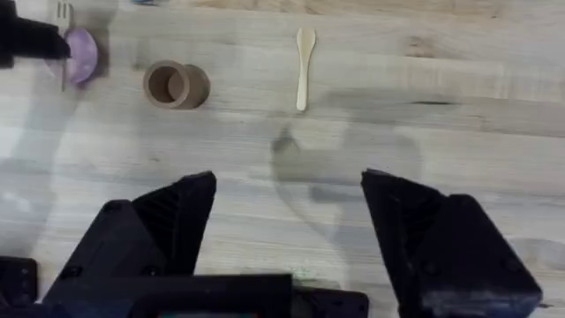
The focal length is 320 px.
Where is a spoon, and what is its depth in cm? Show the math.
Location: (303, 54)
Edge pixels: (305, 28), (305, 109)
Span in pixels = 109 - 28 = 81 px
True span ≈ 10.6 cm
Distance = focal length × true span / span in pixels = 320 × 10.6 / 81 = 41.9 cm
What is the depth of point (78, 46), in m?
0.439
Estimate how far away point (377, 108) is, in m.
0.435
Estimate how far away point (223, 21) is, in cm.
43.2
